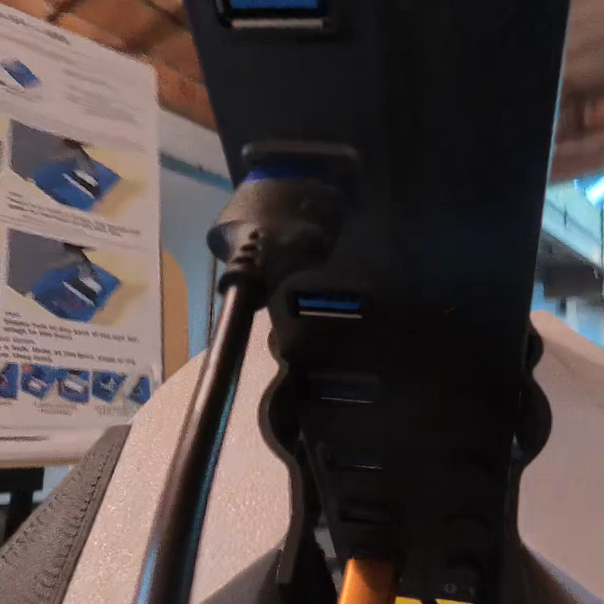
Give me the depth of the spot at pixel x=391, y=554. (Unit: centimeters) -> 13.4 cm
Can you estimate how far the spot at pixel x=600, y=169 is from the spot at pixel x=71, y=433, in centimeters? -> 479.2 cm
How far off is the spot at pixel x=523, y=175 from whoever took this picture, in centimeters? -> 7.3 cm
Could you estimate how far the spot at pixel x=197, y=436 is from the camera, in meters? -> 0.065 m
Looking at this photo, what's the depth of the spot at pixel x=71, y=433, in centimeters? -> 53.2 cm
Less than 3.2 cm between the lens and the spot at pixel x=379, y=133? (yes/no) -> No
